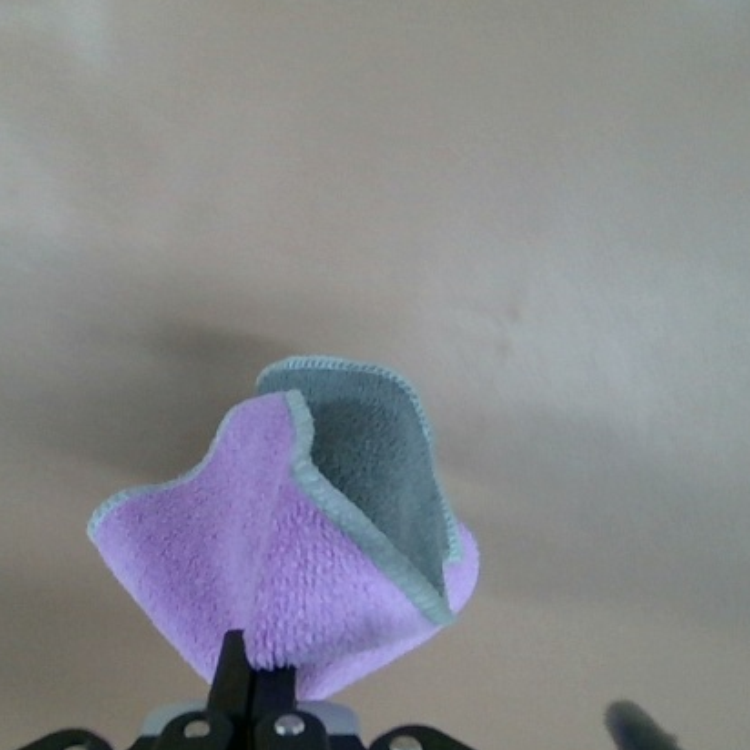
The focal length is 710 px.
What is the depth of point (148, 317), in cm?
43.7
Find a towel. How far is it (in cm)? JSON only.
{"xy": [314, 537], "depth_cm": 14.9}
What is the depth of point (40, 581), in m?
0.467
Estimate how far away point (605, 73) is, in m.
0.399
